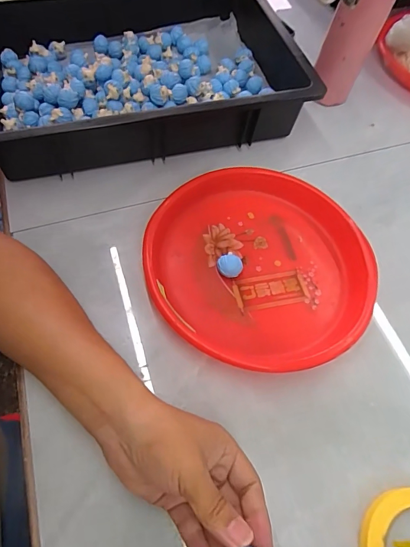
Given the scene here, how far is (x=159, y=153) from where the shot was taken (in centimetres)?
51.0

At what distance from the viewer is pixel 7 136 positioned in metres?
0.397

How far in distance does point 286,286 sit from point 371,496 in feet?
0.681

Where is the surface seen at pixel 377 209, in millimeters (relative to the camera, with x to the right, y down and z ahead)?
(227, -90, 523)

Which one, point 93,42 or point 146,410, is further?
point 93,42

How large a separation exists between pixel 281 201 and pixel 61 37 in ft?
1.491

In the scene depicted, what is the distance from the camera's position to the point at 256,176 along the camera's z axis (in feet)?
1.608

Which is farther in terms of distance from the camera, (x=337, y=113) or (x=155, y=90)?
(x=337, y=113)

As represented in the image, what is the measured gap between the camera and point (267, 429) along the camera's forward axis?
0.392m

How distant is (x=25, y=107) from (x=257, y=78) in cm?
35.3

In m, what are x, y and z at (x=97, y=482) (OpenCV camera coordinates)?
(-0.097, 0.183, 0.346)

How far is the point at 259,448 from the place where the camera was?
0.385m

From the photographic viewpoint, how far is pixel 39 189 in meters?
0.483

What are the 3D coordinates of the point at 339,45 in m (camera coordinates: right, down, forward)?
(0.186, -0.322, 0.520)

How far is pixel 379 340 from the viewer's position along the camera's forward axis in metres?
0.431

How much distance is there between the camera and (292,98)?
473mm

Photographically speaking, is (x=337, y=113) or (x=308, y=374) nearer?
(x=308, y=374)

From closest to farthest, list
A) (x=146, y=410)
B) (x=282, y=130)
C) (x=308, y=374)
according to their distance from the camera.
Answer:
(x=146, y=410), (x=308, y=374), (x=282, y=130)

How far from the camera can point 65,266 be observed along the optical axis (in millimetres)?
440

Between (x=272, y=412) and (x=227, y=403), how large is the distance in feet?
0.148

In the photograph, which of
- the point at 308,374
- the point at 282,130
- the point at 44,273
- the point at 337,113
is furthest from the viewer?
the point at 337,113

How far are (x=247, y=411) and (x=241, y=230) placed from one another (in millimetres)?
209

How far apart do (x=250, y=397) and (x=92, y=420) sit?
6.32 inches
